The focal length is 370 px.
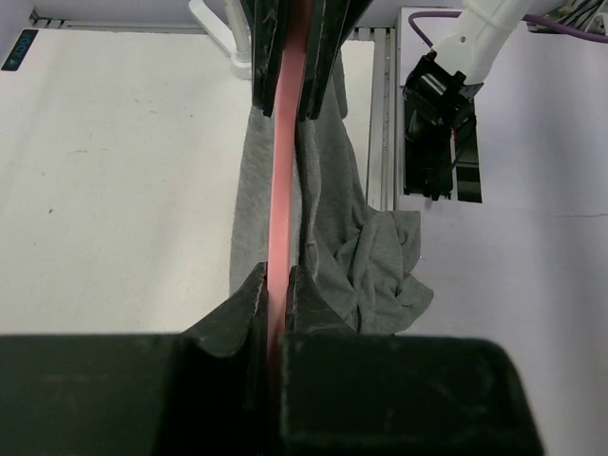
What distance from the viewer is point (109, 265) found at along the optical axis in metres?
0.536

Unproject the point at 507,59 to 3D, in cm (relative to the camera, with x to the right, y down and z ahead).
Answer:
(36.9, -30.1, 64.5)

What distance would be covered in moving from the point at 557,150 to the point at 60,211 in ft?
2.557

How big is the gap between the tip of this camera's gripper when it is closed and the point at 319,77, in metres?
0.083

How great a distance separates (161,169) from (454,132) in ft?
1.546

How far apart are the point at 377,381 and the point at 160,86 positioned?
2.394 ft

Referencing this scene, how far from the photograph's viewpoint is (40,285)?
1.735 feet

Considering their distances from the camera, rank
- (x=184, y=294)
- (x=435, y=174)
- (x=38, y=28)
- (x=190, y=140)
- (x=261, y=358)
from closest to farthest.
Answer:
1. (x=261, y=358)
2. (x=184, y=294)
3. (x=435, y=174)
4. (x=190, y=140)
5. (x=38, y=28)

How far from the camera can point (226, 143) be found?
1.992 feet

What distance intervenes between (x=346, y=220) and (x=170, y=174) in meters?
0.292

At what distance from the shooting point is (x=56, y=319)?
1.669 feet

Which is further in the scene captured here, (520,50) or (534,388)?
(520,50)

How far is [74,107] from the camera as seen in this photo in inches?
25.71

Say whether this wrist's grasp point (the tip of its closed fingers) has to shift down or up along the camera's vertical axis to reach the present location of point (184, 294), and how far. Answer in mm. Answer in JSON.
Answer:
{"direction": "down", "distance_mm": 69}

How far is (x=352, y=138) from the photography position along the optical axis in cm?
60.0

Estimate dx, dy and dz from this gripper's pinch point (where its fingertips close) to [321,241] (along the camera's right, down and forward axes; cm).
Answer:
(3.8, -0.3, 34.4)

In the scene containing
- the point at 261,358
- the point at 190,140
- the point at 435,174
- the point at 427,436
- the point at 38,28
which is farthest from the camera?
the point at 38,28

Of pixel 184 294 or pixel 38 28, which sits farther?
pixel 38 28

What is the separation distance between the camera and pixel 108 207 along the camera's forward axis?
0.572 m

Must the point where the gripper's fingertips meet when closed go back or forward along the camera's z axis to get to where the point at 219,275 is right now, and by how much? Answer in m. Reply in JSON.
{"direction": "forward", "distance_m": 0.372}

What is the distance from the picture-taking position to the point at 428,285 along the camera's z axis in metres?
0.500

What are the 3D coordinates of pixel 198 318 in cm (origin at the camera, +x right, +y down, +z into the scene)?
(-13.3, 11.7, 50.1)

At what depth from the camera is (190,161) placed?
597 mm

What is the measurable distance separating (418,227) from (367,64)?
0.327m

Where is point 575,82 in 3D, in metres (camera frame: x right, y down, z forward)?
(0.469, -0.251, 0.620)

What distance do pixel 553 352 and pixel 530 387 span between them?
5.5 cm

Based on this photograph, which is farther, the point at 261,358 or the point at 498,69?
the point at 498,69
